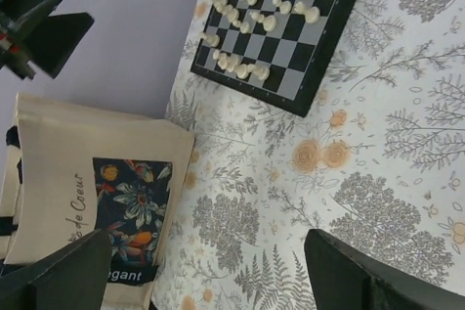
Is advancing the gripper 20 centimetres too little to take its fingertips up to the board at [296, 51]? yes
If the white pawn at [285, 7] is moved to line up with the still gripper, must that move be to the right? no
From the gripper, is the board at [296, 51] toward the right or left edge of the image? right
